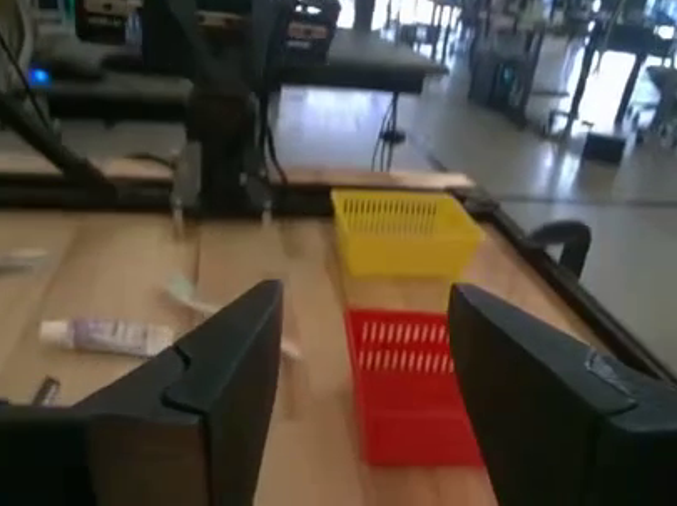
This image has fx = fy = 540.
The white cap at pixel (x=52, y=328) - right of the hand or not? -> no
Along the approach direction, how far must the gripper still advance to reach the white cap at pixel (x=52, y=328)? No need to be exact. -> about 270 mm
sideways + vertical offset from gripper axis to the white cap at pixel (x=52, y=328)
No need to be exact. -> left: 226 mm / down: 184 mm
